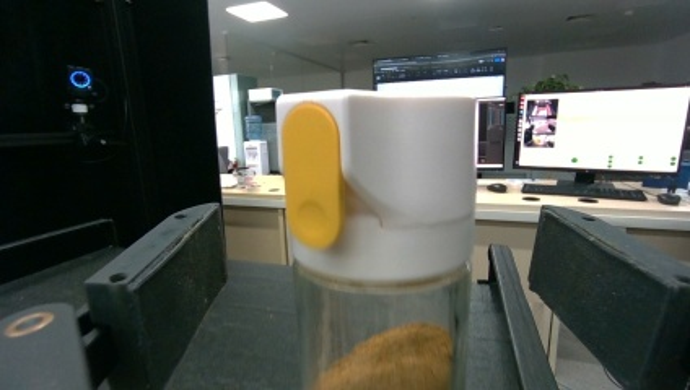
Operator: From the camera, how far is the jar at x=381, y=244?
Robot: 8.8 centimetres.
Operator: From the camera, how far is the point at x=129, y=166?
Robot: 126.4 centimetres.
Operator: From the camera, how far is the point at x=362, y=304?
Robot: 9.2 centimetres.
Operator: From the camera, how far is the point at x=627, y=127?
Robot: 140.7 centimetres.
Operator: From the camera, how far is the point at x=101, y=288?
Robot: 6.2 centimetres.
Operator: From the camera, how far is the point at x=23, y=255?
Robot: 30.0 centimetres.
